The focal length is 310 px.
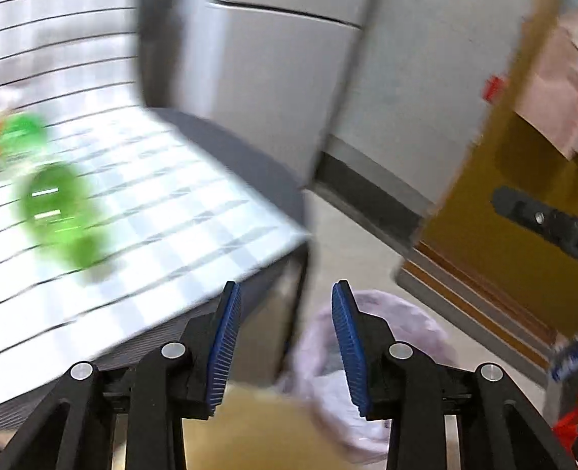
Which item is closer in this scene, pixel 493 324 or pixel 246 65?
pixel 246 65

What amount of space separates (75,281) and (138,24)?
0.383 m

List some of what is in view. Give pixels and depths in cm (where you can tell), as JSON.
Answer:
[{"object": "striped tablecloth", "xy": [28, 20]}, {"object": "green plastic bottle", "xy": [59, 217], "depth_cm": 17.2}, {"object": "pale lilac bag", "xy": [338, 402]}]

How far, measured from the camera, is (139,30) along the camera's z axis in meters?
0.353

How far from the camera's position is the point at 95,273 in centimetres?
19.7

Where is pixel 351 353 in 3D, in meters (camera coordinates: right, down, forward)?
(0.018, 0.035, 0.086)

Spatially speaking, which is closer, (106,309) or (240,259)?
(106,309)

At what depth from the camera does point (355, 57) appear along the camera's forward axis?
840 mm

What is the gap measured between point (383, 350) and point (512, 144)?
847 mm

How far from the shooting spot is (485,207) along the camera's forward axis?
30.68 inches

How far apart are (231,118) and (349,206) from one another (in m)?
0.612

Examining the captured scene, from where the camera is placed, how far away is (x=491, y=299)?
80.5 cm

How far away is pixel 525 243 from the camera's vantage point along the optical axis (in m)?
0.720

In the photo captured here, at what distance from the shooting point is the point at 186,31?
18.53 inches

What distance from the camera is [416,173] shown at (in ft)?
3.073

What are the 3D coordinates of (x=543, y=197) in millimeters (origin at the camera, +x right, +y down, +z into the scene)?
(696, -85, 639)

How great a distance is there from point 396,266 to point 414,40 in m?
0.669

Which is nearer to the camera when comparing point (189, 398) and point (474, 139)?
point (189, 398)
